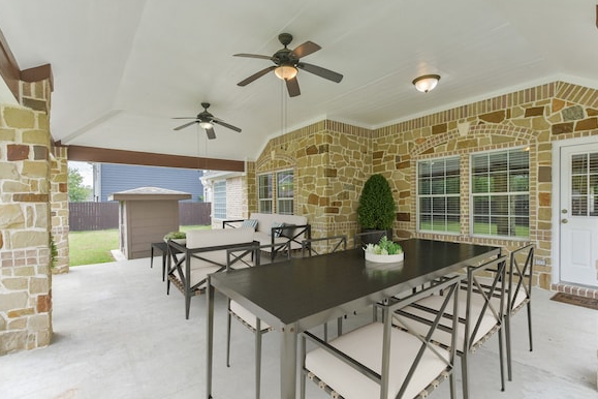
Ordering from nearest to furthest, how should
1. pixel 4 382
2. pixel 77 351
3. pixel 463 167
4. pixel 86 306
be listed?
pixel 4 382
pixel 77 351
pixel 86 306
pixel 463 167

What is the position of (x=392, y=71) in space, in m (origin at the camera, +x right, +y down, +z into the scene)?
(1.25, -1.70, 3.77)

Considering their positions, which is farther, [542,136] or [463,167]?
[463,167]

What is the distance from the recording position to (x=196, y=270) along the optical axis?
351cm

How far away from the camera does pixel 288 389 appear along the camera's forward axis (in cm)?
114

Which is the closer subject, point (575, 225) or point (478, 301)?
point (478, 301)

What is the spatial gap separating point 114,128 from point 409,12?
5780mm

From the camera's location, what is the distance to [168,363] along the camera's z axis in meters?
2.25

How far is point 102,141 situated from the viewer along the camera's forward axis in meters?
6.17

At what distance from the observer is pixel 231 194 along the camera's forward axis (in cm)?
972

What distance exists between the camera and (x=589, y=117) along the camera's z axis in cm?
356

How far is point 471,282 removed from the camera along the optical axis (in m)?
1.55

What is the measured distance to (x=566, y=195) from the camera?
3.77 m

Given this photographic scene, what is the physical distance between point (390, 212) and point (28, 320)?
5.17 m

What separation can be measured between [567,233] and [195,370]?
4816 mm

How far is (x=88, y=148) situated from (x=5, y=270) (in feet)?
15.0

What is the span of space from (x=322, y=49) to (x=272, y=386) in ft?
10.7

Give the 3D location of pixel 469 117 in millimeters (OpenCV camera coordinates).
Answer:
(2792, -1339, 4605)

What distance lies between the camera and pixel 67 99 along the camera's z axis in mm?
3749

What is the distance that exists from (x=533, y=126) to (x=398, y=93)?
1.94 meters

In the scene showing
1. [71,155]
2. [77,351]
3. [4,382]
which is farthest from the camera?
[71,155]

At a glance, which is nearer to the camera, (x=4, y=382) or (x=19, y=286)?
(x=4, y=382)

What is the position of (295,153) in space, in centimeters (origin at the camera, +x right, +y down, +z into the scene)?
(-7, -102, 628)
